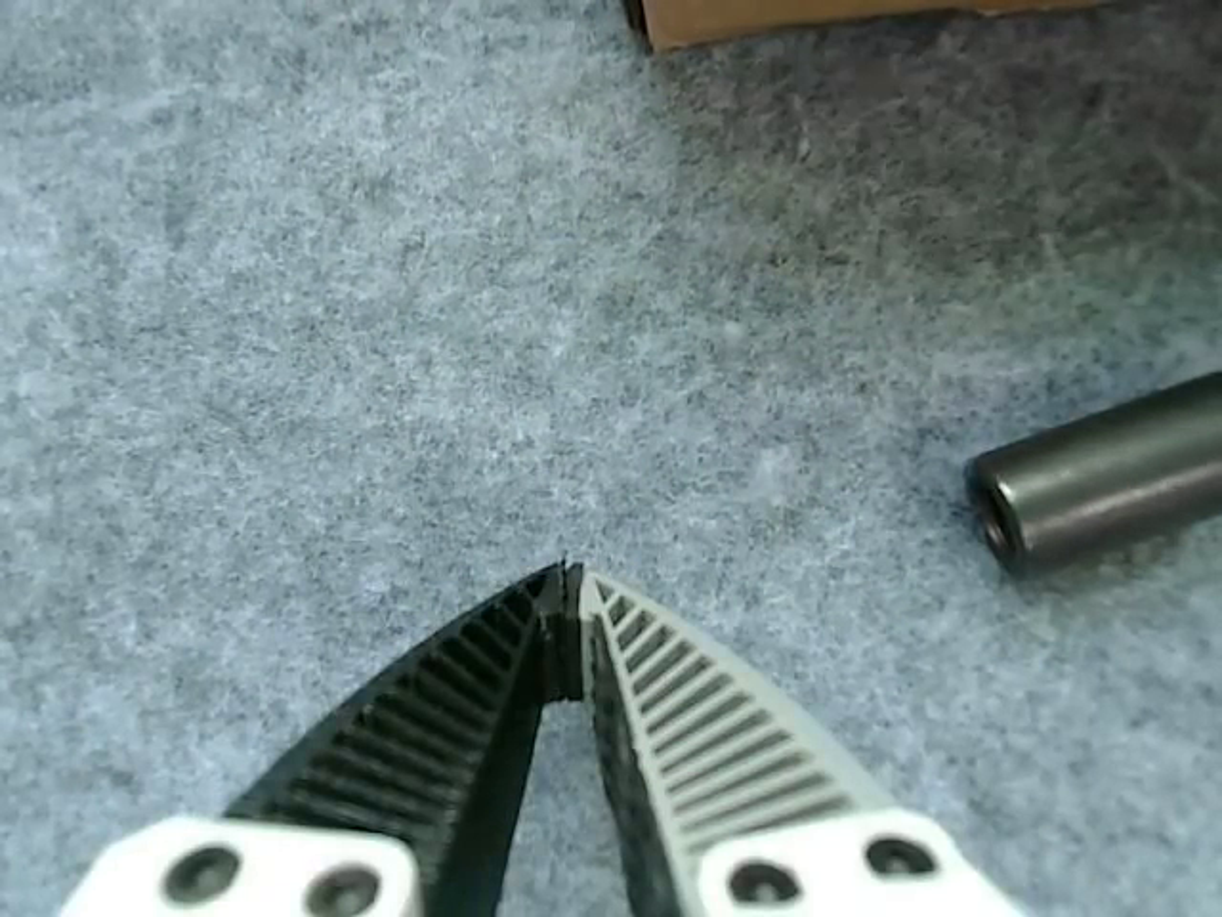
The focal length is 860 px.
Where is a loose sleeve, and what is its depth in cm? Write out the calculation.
Pixel: (1110, 488)
Edges: (1088, 417), (1132, 541)
Apparent size = sqrt((1132 - 1088)^2 + (541 - 417)^2) = 132 px
Physical size ≈ 1.7 cm
Distance = focal length * physical size / apparent size = 860 * 1.7 / 132 = 11.1 cm
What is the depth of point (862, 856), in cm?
7.3
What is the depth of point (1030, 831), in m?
0.121
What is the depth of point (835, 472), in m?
0.129
